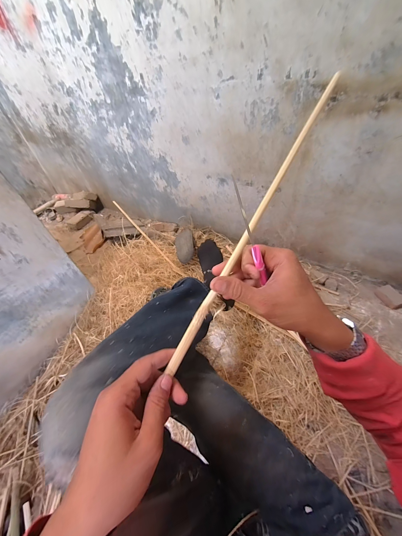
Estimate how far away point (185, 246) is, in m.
1.192
